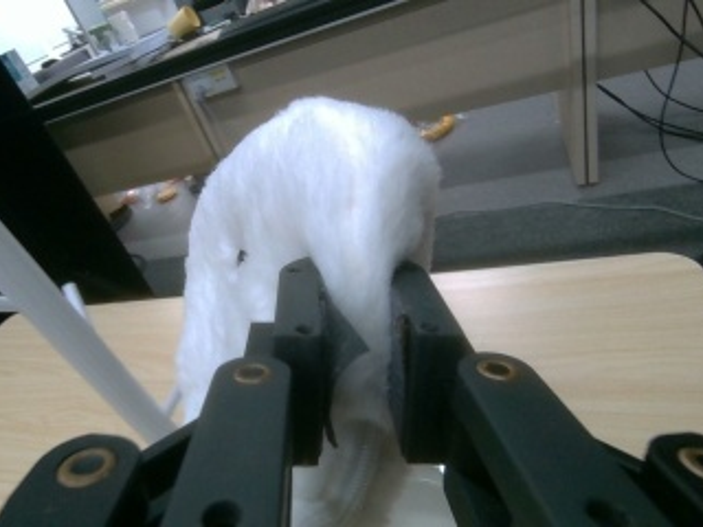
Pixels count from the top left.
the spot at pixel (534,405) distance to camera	6 centimeters.
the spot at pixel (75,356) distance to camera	24 centimeters.
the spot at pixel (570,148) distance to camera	160 centimeters.
